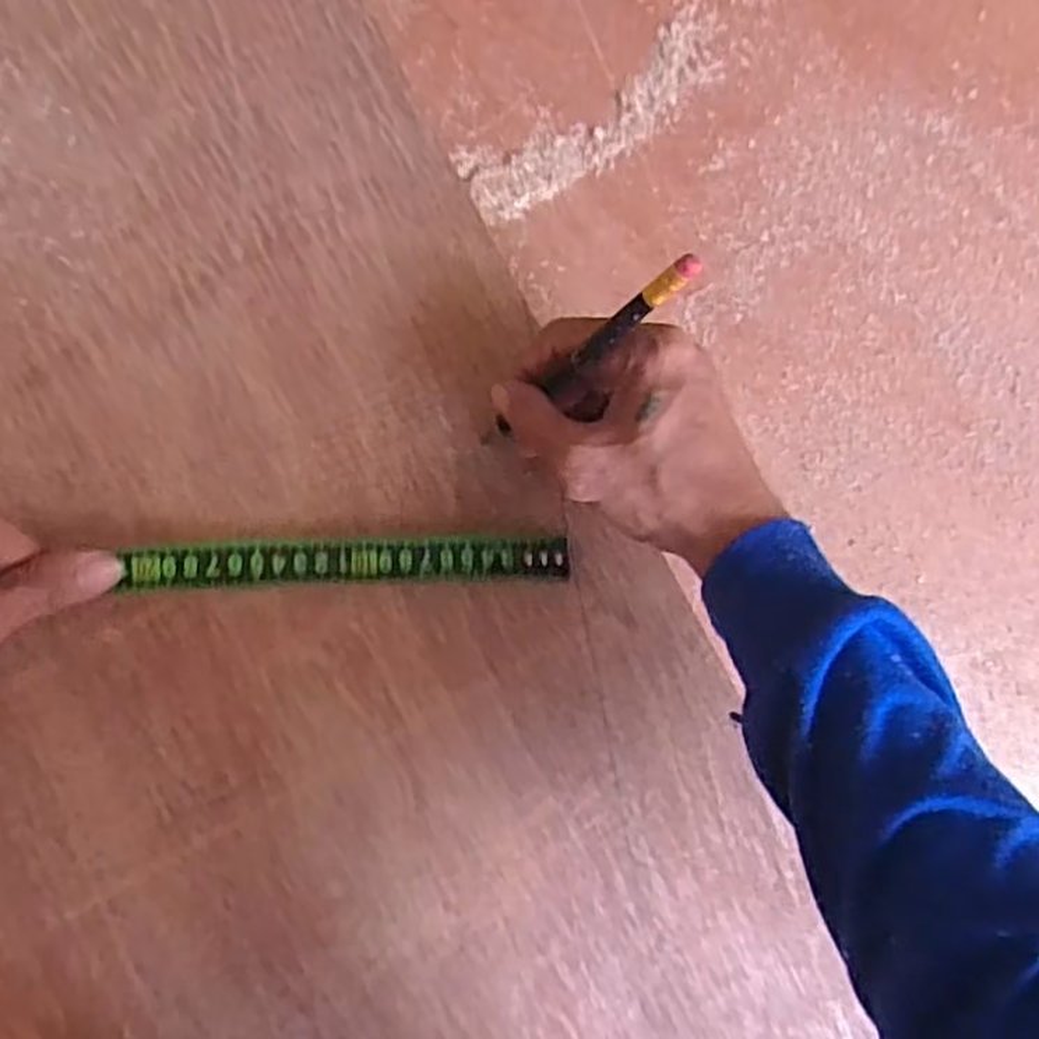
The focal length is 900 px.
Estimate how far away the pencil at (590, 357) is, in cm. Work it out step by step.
Edges: (488, 441), (699, 259)
Actual size across the line of sight ≈ 12.3 cm
Size in the image = √((699 - 488)² + (441 - 259)²) = 279 px
Distance from the camera = focal length × actual size / size in the image = 900 × 12.3 / 279 = 39.7 cm
